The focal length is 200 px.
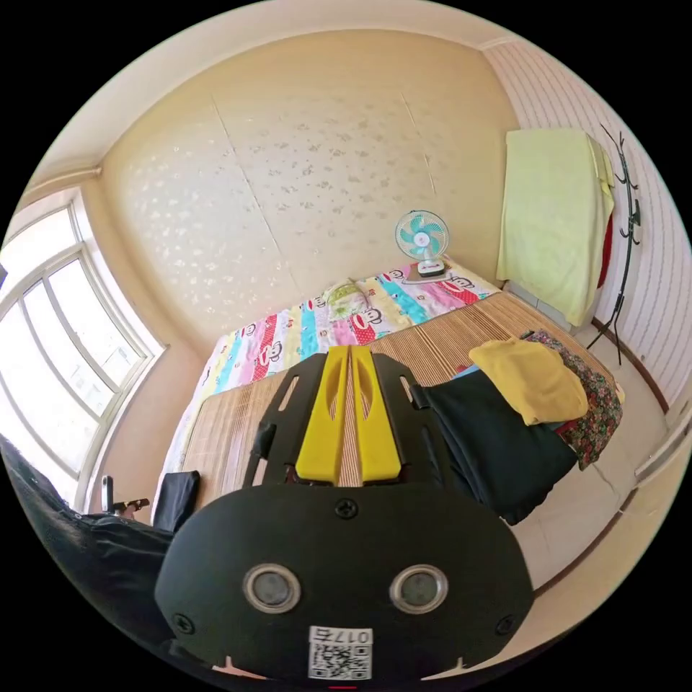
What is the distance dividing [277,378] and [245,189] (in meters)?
1.36

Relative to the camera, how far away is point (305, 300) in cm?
168.7

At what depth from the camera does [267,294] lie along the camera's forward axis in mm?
1607

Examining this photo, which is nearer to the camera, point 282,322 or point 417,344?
point 417,344

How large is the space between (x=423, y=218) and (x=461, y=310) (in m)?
0.67

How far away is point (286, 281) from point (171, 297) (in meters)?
1.17

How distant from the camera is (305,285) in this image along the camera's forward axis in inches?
63.46

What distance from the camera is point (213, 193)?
1035mm

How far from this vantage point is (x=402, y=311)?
46.84 inches

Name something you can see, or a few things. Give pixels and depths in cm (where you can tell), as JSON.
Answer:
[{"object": "bed", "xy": [238, 425]}, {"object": "small fan", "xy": [422, 241], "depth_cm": 122.7}, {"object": "bright cartoon sheet", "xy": [317, 335], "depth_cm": 128.6}]

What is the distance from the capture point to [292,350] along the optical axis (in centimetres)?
125.5

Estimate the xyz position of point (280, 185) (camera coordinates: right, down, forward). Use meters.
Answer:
(-0.463, -1.180, 1.100)

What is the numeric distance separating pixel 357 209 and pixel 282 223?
22.26 inches

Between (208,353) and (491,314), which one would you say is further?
(208,353)

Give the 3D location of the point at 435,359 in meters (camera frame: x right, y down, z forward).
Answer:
(0.404, 0.030, 0.858)

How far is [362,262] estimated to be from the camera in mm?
1546

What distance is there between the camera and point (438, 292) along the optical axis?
3.962ft

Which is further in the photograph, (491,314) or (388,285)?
(388,285)
